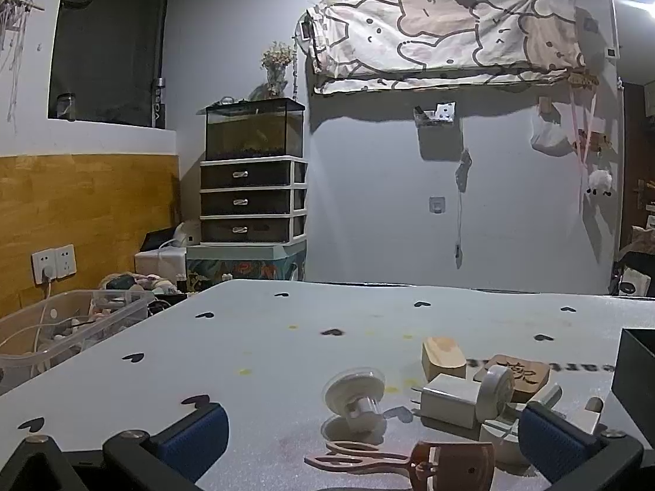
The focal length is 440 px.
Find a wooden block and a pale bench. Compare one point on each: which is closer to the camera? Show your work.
Wooden block: at (442, 355), depth ~ 44.5 cm
Pale bench: at (269, 347), depth ~ 53.0 cm
Comparison: 44.5 < 53.0
Answer: wooden block
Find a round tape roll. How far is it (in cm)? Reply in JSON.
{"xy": [495, 388], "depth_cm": 33.2}
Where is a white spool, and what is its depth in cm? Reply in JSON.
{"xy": [354, 394], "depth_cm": 34.7}
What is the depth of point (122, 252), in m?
1.277
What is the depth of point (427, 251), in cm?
149.5
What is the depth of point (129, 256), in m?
1.311
